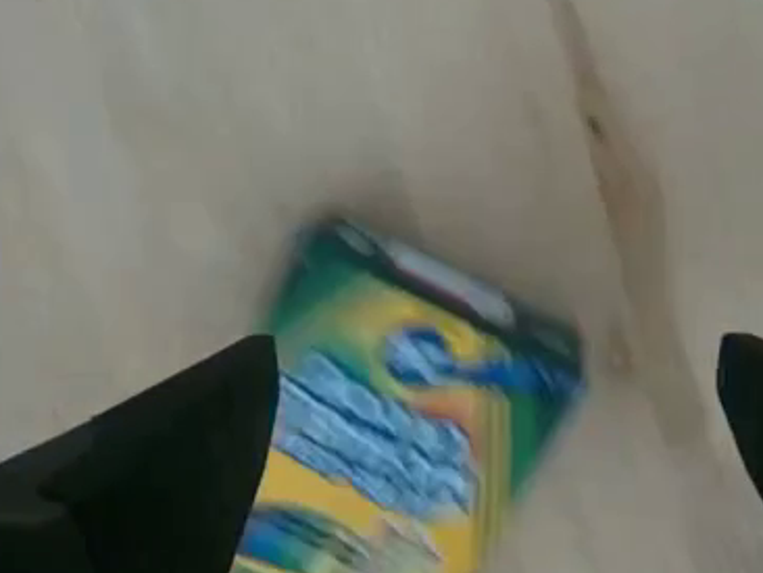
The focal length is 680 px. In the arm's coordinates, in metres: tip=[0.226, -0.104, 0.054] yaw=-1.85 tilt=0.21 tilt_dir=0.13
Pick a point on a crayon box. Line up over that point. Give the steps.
Crayon box: pixel (392, 432)
Going straight down, the gripper lands at: (503, 303)
Error right in the image ≈ -0.025 m
Error up in the image ≈ -0.030 m
Image right, in the arm's axes = (cos(yaw), sin(yaw)) = (cos(-1.85), sin(-1.85)) = (-0.276, -0.961)
Image up, in the arm's axes = (-sin(yaw), cos(yaw)) = (0.961, -0.276)
Move = error right × image right + error up × image up = -0.025 × (-0.276, -0.961) + (-0.030) × (0.961, -0.276) = (-0.022, 0.032) m
Target = tip + move = (0.226, -0.104) + (-0.022, 0.032) = (0.204, -0.072) m
Length of the move = √((-0.022)² + 0.032²) = 0.039 m
Already lined up (within 0.02 m)? 0.039 ≥ 0.02, so no
